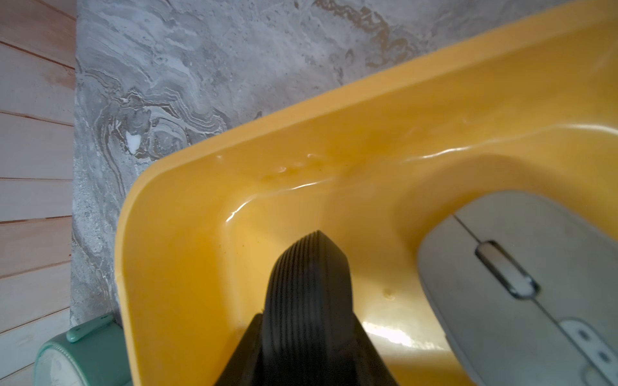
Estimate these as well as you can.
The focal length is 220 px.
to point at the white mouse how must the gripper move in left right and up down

Move the gripper 0.073 meters to the right and 0.035 meters up.

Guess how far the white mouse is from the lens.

The depth is 0.073 meters.

